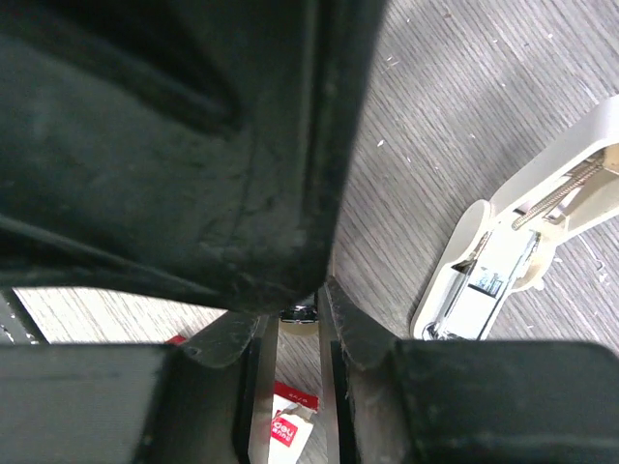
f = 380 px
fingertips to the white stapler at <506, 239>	3.0 in
